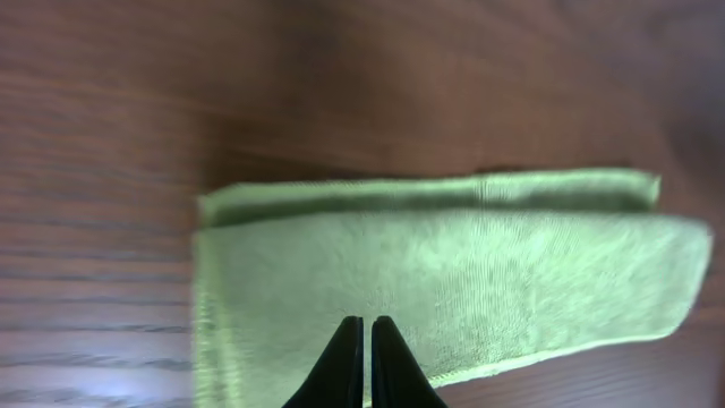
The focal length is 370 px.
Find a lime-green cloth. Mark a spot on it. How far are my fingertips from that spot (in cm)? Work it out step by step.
Where the fingertips would meet: pixel (361, 335), depth ≈ 9.5 cm
Lime-green cloth: pixel (525, 268), depth ≈ 21.8 cm
Ahead = object depth - fingertip depth = 21.8 - 9.5 = 12.3 cm
Right of the fingertips ≈ 9.6 cm
Down from the fingertips ≈ 0.4 cm
Distance = √(ahead² + right² + down²) = √(12.3² + 9.6² + 0.4²) = 15.6 cm
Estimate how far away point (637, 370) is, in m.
0.274
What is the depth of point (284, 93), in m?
0.180
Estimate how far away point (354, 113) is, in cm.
19.3
